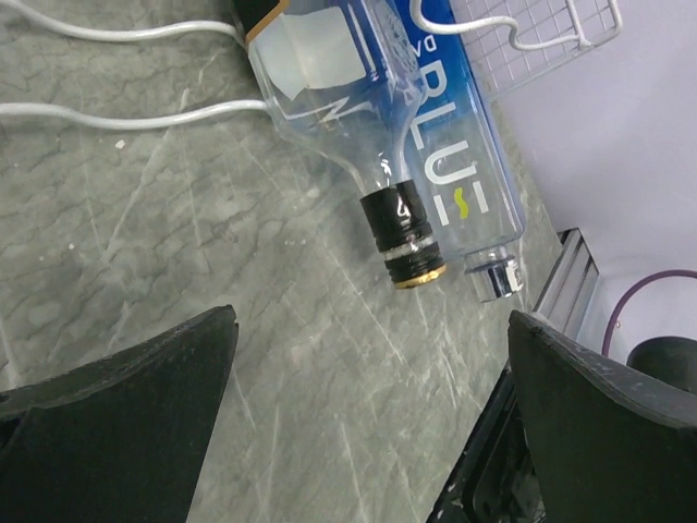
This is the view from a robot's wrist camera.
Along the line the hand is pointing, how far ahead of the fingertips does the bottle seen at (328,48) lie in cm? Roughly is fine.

About 12 cm.

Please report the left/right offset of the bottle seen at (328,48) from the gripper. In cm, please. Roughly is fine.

Just about 2 cm left.

